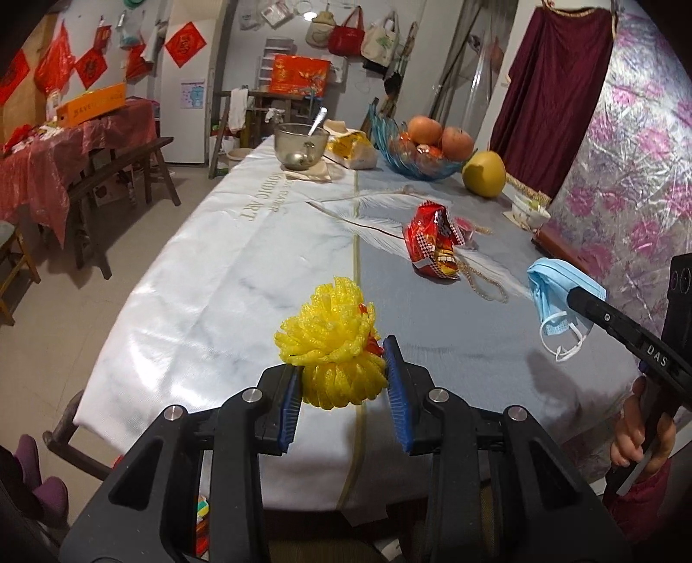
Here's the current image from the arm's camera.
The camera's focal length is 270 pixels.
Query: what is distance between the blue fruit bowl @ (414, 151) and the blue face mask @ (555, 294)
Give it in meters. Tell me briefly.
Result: Estimated: 0.469 metres.
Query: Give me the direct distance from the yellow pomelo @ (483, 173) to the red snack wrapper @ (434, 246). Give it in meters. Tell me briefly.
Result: Roughly 0.438 metres.
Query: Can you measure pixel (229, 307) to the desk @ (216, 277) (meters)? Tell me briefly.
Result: Best guess: 0.041 metres.
